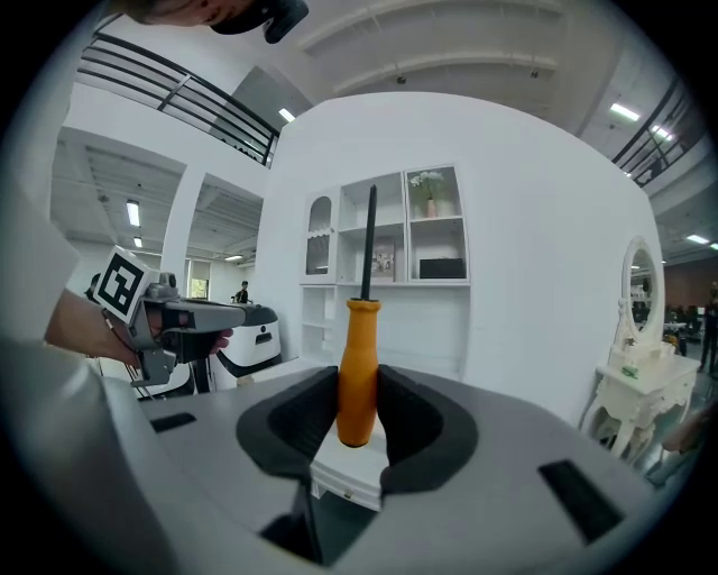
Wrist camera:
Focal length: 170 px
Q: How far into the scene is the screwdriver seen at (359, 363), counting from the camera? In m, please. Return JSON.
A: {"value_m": 0.101}
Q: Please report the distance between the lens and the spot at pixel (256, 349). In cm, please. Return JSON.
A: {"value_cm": 107.9}
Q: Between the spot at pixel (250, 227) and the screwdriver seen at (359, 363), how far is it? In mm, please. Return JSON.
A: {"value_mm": 3823}
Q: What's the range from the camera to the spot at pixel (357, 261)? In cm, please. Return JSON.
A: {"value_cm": 118.0}
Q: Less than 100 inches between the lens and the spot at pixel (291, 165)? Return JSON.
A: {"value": true}
